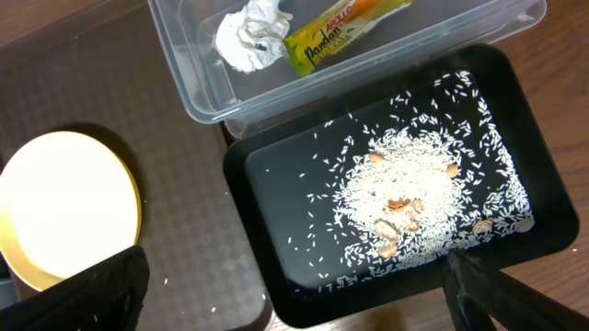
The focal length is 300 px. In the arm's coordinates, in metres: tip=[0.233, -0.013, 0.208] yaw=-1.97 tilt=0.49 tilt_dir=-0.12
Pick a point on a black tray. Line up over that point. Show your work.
Black tray: at (267, 238)
Where the gripper would land: (322, 205)
Error right in the picture ≈ -0.058 m
Error up in the picture ≈ -0.035 m
Picture right, in the arm's axes = (cos(yaw), sin(yaw)) = (cos(-1.97), sin(-1.97)) = (-0.389, -0.921)
Picture up, in the arm's axes = (-sin(yaw), cos(yaw)) = (0.921, -0.389)
Move = error right × picture right + error up × picture up = -0.058 × (-0.389, -0.921) + (-0.035) × (0.921, -0.389) = (-0.010, 0.067) m
Target = tip + move = (0.233, -0.013) + (-0.010, 0.067) = (0.223, 0.054) m
Distance to move = √((-0.010)² + 0.067²) = 0.068 m
Already lined up (within 0.02 m)? 0.068 ≥ 0.02, so no
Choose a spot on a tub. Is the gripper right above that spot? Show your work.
Tub: at (193, 83)
Where the gripper would land: (322, 205)
Error right in the picture ≈ -0.099 m
Error up in the picture ≈ 0.105 m
Picture right, in the arm's axes = (cos(yaw), sin(yaw)) = (cos(-1.97), sin(-1.97)) = (-0.389, -0.921)
Picture up, in the arm's axes = (-sin(yaw), cos(yaw)) = (0.921, -0.389)
Move = error right × picture right + error up × picture up = -0.099 × (-0.389, -0.921) + 0.105 × (0.921, -0.389) = (0.135, 0.050) m
Target = tip + move = (0.233, -0.013) + (0.135, 0.050) = (0.368, 0.037) m
Distance to move = √(0.135² + 0.050²) = 0.144 m
Lined up (within 0.02 m)? 0.144 ≥ 0.02, so no
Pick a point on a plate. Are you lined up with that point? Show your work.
Plate: at (64, 207)
Where the gripper would land: (322, 205)
Error right in the picture ≈ -0.307 m
Error up in the picture ≈ -0.009 m
Picture right, in the arm's axes = (cos(yaw), sin(yaw)) = (cos(-1.97), sin(-1.97)) = (-0.389, -0.921)
Picture up, in the arm's axes = (-sin(yaw), cos(yaw)) = (0.921, -0.389)
Move = error right × picture right + error up × picture up = -0.307 × (-0.389, -0.921) + (-0.009) × (0.921, -0.389) = (0.111, 0.286) m
Target = tip + move = (0.233, -0.013) + (0.111, 0.286) = (0.344, 0.273) m
Distance to move = √(0.111² + 0.286²) = 0.307 m
Lined up (within 0.02 m)? 0.307 ≥ 0.02, so no
